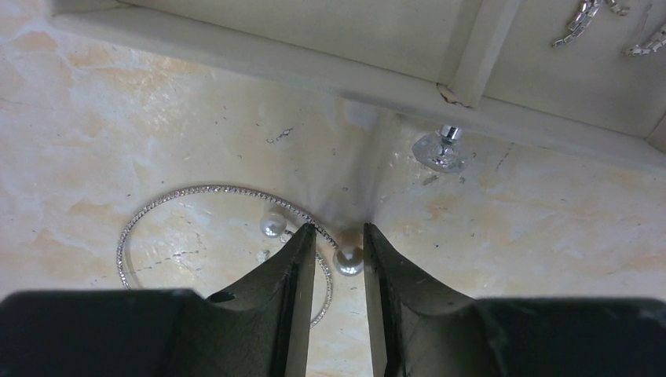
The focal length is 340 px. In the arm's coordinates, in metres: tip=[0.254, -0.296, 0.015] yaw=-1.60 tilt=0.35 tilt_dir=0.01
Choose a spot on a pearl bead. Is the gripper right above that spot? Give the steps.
Pearl bead: at (273, 221)
Where the gripper would land: (338, 226)
Offset right in the image ~ -0.029 m
Offset up in the image ~ 0.002 m
Image right, in the arm's axes = (cos(yaw), sin(yaw)) = (cos(-1.60), sin(-1.60)) = (-0.029, -1.000)
Image up, in the arm's axes = (-sin(yaw), cos(yaw)) = (1.000, -0.029)
Move = offset right * image right + offset up * image up = -0.029 * (-0.029, -1.000) + 0.002 * (1.000, -0.029) = (0.003, 0.029) m
New position = tip + move = (0.254, -0.296) + (0.003, 0.029) = (0.257, -0.267) m
Length of the move = sqrt(0.003**2 + 0.029**2) = 0.029 m
Lined up (within 0.02 m)? 0.029 >= 0.02, so no
